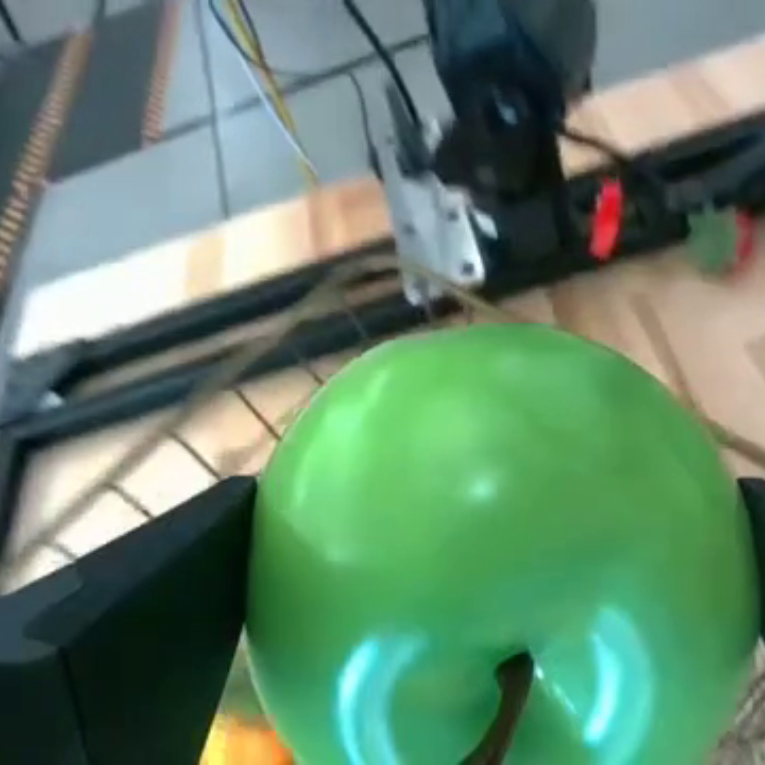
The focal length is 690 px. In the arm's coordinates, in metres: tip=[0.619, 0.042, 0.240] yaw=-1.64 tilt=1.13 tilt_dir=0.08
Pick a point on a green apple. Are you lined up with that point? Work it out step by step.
Green apple: at (506, 540)
Spot straight below the gripper: (498, 510)
Gap right in the picture: about 0.005 m
Gap up in the picture: about -0.020 m
Picture right, in the arm's axes = (cos(yaw), sin(yaw)) = (cos(-1.64), sin(-1.64)) = (-0.069, -0.998)
Picture up, in the arm's axes = (-sin(yaw), cos(yaw)) = (0.998, -0.069)
Move = gap right * picture right + gap up * picture up = 0.005 * (-0.069, -0.998) + (-0.020) * (0.998, -0.069) = (-0.020, -0.004) m
New position = tip + move = (0.619, 0.042) + (-0.020, -0.004) = (0.599, 0.038) m
Length of the move = sqrt((-0.020)^2 + (-0.004)^2) = 0.02040 m
Lined up (within 0.02 m)? 0.02040 >= 0.02, so no
